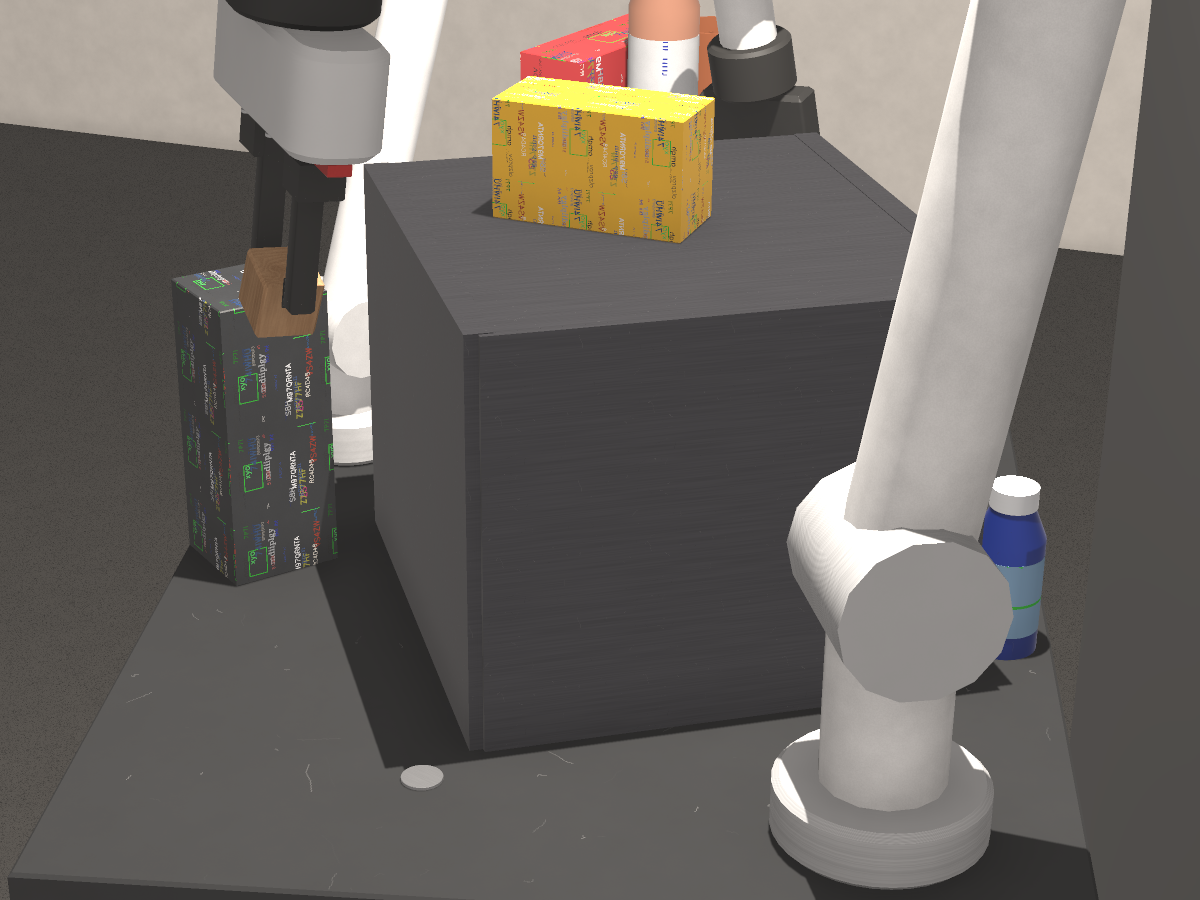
What distance is the cube near (269, 295) from the camera at?
Answer:
1.05 meters
what depth is the box near (253, 433) at
Answer:
1.48 meters
Calculate the distance from pixel (590, 597) to the box near (253, 433).
Answer:
0.29 meters
how far is pixel (959, 675) from pixel (632, 394) in real life
Answer:
0.24 meters
What's the distance from my viewpoint to the bottle near (1017, 556)?
Answer:
1.41 meters
Camera distance of the coin near (422, 777)?
Answer:
1.31 meters
Compute the depth of pixel (590, 597) in camera coordinates.
Answer:
1.31 meters
which one closer to camera, pixel (959, 675) or pixel (11, 397)?
Answer:
pixel (959, 675)
